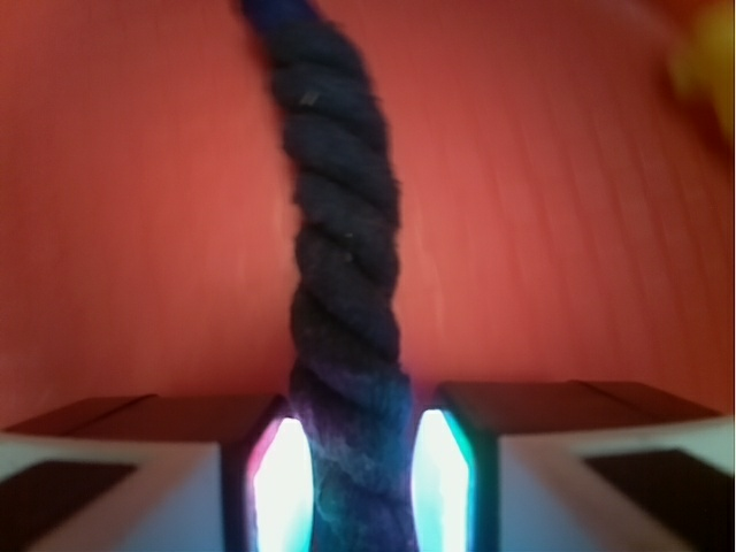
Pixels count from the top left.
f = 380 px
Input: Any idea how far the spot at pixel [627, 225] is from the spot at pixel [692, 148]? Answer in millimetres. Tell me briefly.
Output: It's about 30 mm.
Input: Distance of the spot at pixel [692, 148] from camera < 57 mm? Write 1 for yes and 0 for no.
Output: 0
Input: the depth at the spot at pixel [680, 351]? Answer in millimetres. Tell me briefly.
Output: Around 82 mm.
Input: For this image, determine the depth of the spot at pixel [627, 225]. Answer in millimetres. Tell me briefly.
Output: It's 83 mm away.
